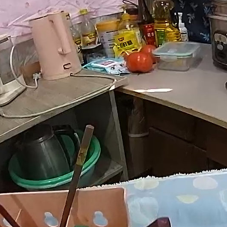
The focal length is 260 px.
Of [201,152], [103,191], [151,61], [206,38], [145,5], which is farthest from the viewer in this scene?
[206,38]

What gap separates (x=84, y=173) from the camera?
0.83 metres

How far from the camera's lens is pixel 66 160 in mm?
922

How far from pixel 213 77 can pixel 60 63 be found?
20.70 inches

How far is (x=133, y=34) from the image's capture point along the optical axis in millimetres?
1023

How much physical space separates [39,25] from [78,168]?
2.509 feet

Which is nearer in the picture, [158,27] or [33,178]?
[33,178]

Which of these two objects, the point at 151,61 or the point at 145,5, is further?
the point at 145,5

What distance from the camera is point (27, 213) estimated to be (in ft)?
0.92

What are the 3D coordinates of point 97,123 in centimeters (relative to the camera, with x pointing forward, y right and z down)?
(98.7, -5.9, 3.7)

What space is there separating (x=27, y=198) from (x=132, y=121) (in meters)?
0.77

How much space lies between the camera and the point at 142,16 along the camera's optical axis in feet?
3.74

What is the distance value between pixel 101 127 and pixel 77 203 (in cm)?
71.8

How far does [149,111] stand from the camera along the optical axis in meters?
0.98

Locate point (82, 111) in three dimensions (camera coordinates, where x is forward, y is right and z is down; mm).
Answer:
(1011, -119, -10)

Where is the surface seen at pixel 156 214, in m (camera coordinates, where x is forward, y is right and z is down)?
(0.367, 0.066, 0.146)

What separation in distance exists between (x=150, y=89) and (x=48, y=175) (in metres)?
0.45

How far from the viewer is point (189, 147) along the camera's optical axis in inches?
34.54

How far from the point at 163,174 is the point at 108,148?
255 mm

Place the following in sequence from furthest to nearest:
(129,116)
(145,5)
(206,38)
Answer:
1. (206,38)
2. (145,5)
3. (129,116)

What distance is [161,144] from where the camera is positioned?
99.6 centimetres

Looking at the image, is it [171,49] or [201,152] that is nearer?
[201,152]

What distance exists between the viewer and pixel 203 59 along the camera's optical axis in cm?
101.8
